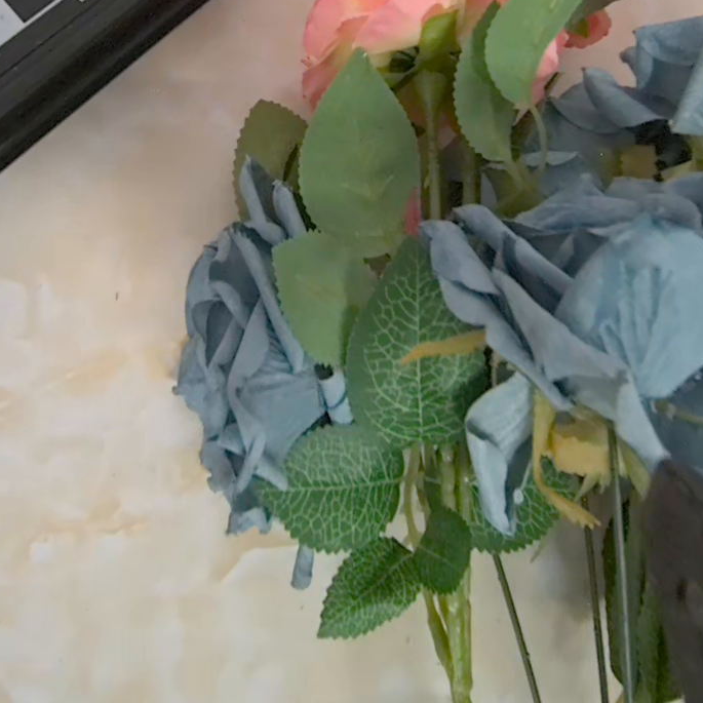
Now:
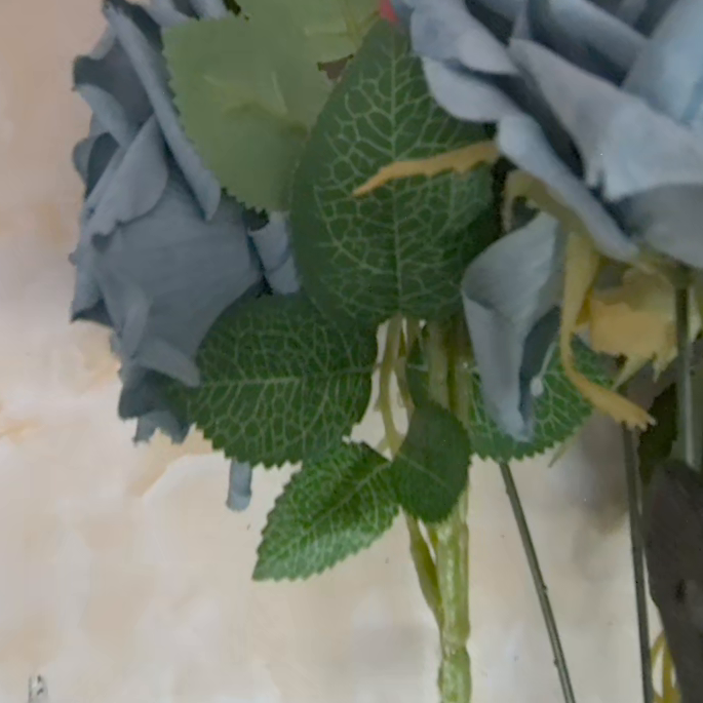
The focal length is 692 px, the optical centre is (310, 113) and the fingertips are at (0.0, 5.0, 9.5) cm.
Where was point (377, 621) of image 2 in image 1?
[400, 688]
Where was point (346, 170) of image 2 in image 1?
[385, 339]
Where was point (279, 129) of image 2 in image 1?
[341, 309]
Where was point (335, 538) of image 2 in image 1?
[375, 608]
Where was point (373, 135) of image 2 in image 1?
[404, 316]
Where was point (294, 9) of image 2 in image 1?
[347, 220]
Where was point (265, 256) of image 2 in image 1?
[329, 397]
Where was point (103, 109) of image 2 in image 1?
[227, 296]
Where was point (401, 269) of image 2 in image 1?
[422, 408]
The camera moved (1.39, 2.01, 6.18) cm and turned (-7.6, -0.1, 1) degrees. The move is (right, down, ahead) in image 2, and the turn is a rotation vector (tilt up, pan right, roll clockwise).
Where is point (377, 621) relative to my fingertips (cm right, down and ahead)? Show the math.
Same point in image 1: (400, 688)
Lens distortion: small, but non-square pixels can throw off triangulation
Estimated depth ≈ 15.5 cm
Right of the camera ≈ 1.5 cm
Down from the camera ≈ 10.7 cm
Offset = (right, down, depth) - fingertips = (1.5, 10.7, 15.5) - (0.0, 5.0, 9.5) = (1.5, 5.7, 6.0) cm
Would closing now pinch that exact spot? no
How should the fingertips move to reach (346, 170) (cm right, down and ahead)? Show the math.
Same point in image 1: (385, 339)
Lens distortion: small, but non-square pixels can throw off triangulation
Estimated depth ≈ 11.4 cm
Right of the camera = (x - centre x) * depth / focal length = (346 - 310) * 11.4 / 692 = 0.6 cm
Down from the camera = (y - centre y) * depth / focal length = (170 - 113) * 11.4 / 692 = 0.9 cm
Offset = (right, down, depth) - fingertips = (0.6, 0.9, 11.4) - (0.0, 5.0, 9.5) = (0.6, -4.1, 1.9) cm
Would closing now pinch that exact spot? no
